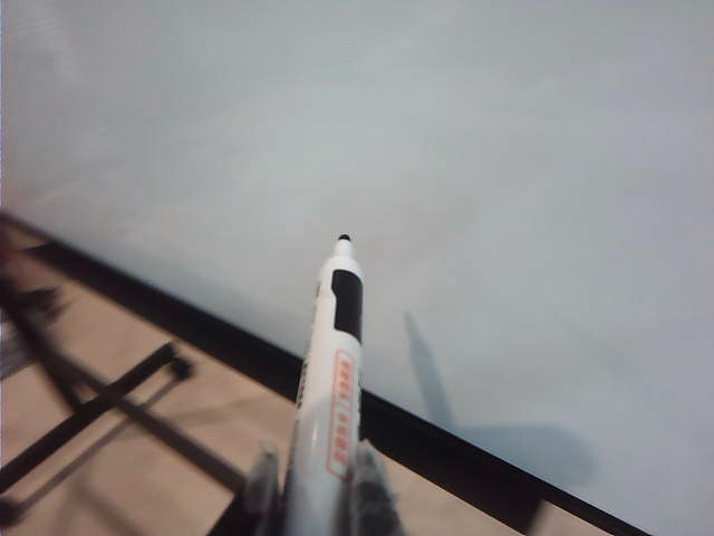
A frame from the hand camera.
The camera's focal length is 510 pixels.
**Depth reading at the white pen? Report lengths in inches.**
4.4in

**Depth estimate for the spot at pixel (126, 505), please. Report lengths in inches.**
44.0in

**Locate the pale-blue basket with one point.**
This photo doesn't show any pale-blue basket.

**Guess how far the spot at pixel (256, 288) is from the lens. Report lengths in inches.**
16.8in

